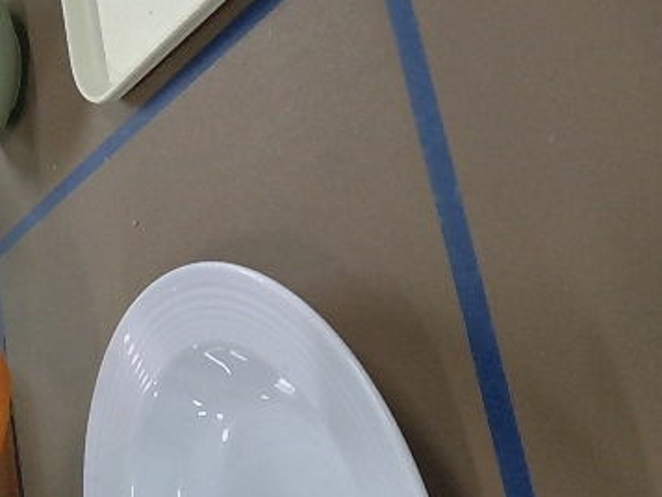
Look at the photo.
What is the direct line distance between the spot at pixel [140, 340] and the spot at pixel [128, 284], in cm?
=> Approx. 7.6 centimetres
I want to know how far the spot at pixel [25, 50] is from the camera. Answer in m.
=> Approx. 0.513 metres
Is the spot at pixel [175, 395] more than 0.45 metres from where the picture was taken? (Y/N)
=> N
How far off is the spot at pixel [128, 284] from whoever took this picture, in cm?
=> Approx. 41.5 centimetres
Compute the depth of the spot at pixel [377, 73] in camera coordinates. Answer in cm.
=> Approx. 28.5 centimetres
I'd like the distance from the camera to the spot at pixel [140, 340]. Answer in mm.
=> Approx. 345 millimetres
